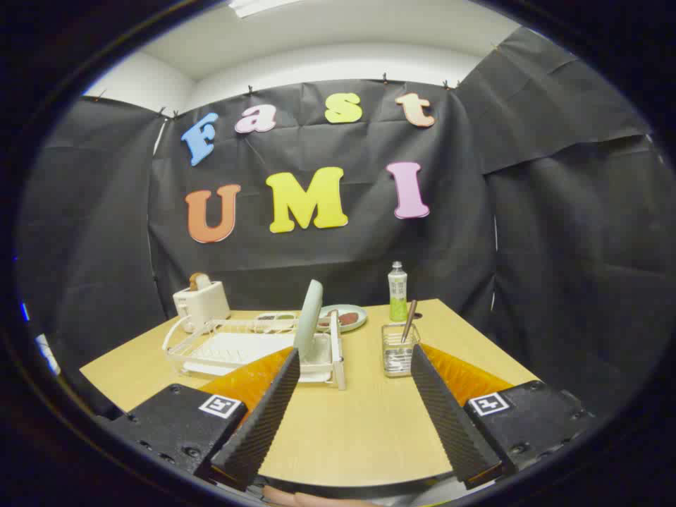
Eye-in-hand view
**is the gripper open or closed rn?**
open

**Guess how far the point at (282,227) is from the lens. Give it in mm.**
960 mm

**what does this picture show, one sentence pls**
A two-fingered gripper faces a tabletop set with kitchen items, in front of a black backdrop with colorful letters on it.

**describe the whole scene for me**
A fisheye view of a light wood table with a white dish rack, a white toaster with bread in it, a bottle and a clear container holding a utensil. Black sheeting hangs behind it with colorful letters spelling "Fast UMI". Two black gripper fingers with orange parts reach in from the bottom.

